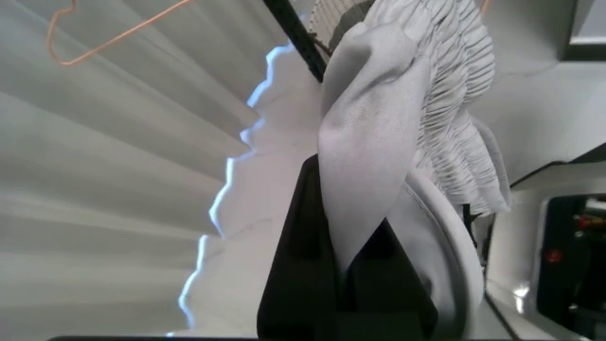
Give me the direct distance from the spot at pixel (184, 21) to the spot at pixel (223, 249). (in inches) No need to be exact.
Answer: Best guess: 37 inches.
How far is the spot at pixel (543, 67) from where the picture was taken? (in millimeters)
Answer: It's 1041 millimeters away.
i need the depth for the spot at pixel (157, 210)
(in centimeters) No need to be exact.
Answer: Roughly 117 centimeters from the viewpoint.
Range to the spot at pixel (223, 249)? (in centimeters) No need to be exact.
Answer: Estimated at 138 centimeters.
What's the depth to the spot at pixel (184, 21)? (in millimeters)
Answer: The depth is 1115 millimeters.
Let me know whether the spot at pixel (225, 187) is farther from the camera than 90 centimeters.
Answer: Yes
